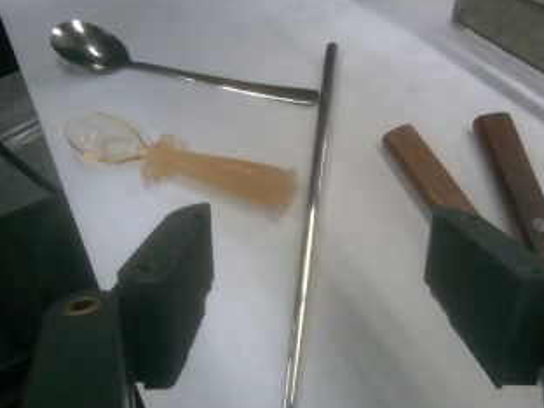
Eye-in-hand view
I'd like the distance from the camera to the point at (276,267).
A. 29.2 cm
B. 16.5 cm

B.

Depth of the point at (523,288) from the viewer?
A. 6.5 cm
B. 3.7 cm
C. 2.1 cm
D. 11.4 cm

A.

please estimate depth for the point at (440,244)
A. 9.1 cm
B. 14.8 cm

A.

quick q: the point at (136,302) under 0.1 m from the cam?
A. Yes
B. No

A.

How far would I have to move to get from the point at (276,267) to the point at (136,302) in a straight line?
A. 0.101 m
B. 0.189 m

A.

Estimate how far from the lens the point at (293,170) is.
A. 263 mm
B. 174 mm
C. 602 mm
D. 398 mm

B.

